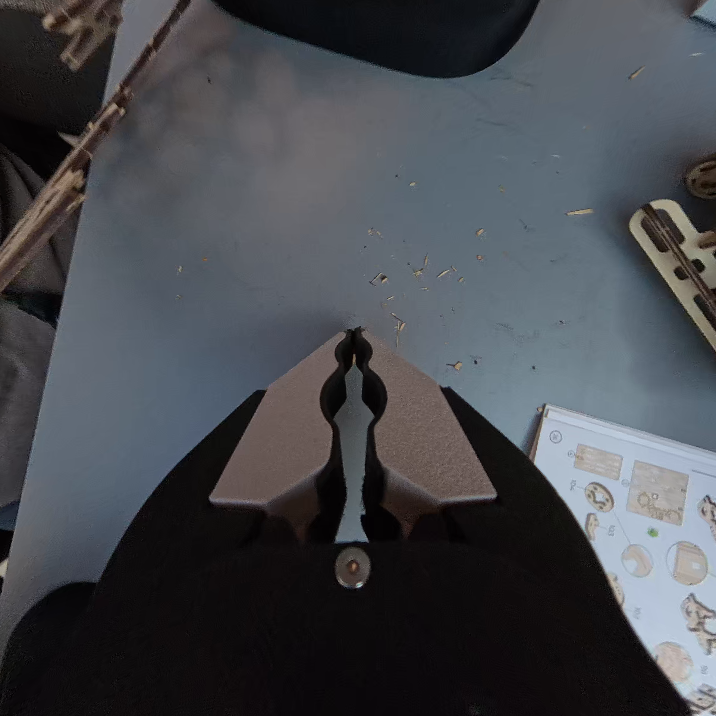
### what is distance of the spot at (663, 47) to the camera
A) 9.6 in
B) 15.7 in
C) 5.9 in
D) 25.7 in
C)

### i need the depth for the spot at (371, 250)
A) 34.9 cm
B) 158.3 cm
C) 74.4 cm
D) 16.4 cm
D)

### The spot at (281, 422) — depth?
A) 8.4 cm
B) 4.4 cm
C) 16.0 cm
A)

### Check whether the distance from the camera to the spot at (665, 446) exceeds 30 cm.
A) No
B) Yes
A)

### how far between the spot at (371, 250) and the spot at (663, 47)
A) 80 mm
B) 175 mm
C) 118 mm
B)

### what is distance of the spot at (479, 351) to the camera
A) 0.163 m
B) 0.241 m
A)

